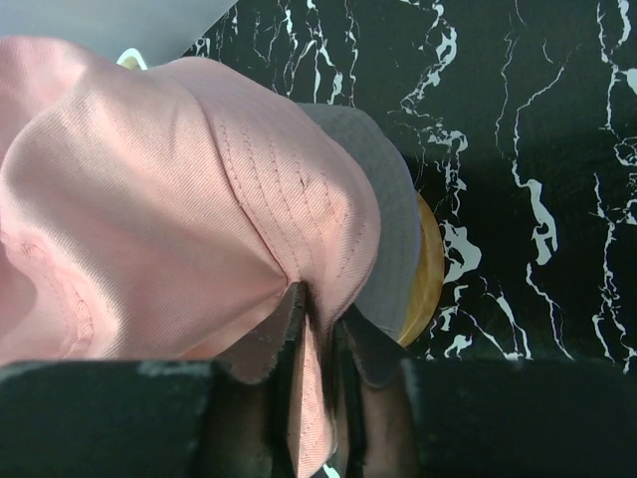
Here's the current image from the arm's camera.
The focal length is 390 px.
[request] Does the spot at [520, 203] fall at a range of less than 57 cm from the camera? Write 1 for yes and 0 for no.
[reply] 1
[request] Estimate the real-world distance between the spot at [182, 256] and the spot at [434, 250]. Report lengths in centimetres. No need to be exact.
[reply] Somewhere around 17 cm.
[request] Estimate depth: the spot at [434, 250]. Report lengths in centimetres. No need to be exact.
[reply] The camera is 26 cm from the spot at [434, 250].
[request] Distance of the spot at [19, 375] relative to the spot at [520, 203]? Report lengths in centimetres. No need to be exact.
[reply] They're about 26 cm apart.
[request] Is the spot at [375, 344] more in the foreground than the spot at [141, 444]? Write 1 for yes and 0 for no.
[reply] 0
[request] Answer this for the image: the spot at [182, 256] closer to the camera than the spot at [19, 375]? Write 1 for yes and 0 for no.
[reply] 0
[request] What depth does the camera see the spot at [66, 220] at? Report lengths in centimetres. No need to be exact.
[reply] 15 cm or so.
